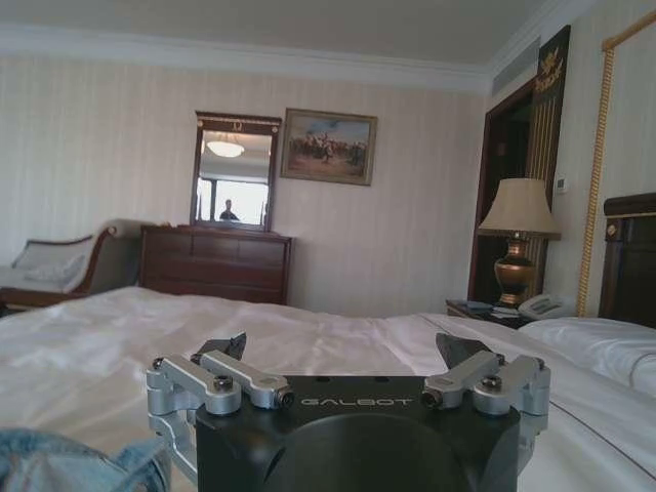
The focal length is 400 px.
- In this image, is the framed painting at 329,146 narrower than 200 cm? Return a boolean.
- true
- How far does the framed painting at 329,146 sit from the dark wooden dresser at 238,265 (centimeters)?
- 133.5 cm
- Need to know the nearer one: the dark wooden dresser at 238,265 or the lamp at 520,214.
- the lamp
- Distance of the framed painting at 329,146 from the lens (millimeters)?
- 3541 mm
